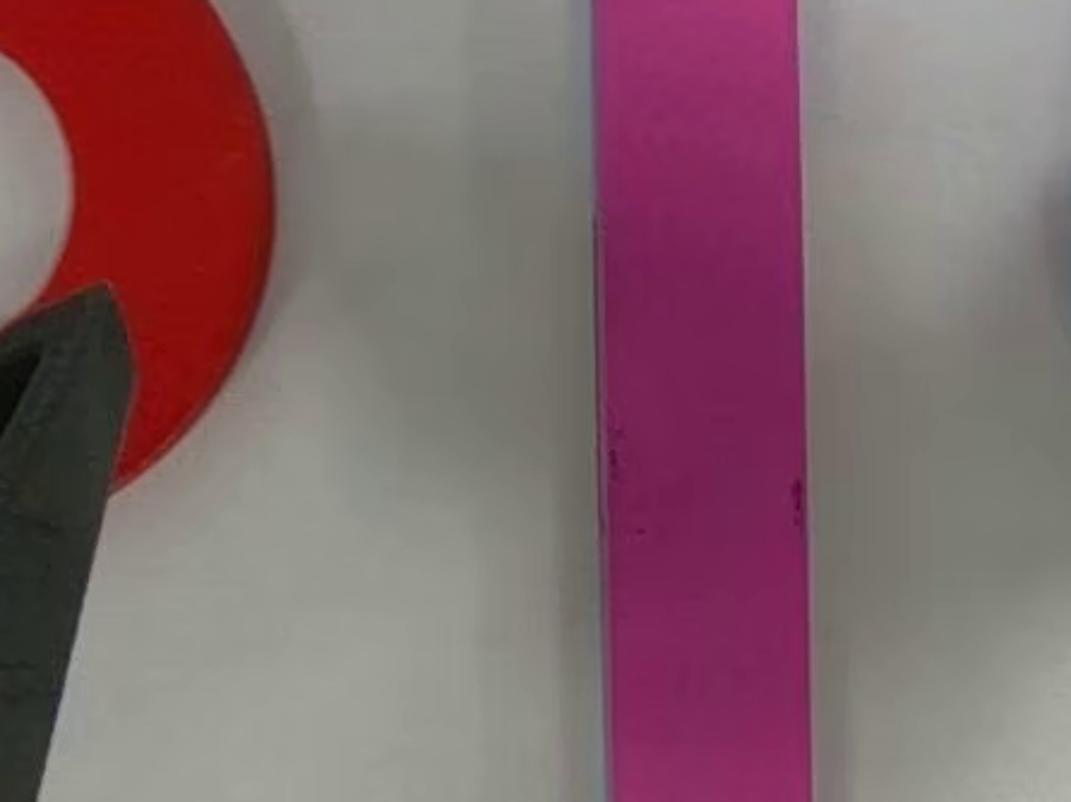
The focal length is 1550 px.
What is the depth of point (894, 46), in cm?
16.3
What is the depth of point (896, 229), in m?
0.163
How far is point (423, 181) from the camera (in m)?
0.157
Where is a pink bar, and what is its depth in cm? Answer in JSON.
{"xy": [704, 459], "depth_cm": 14.8}
